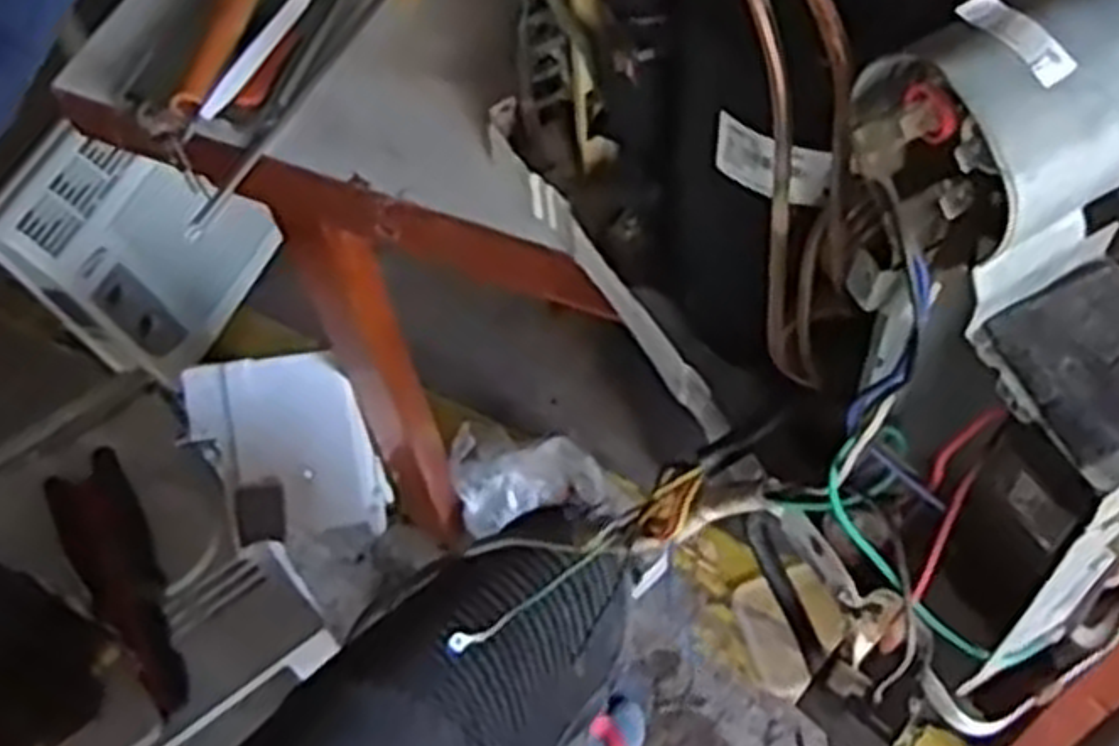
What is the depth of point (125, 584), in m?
0.99
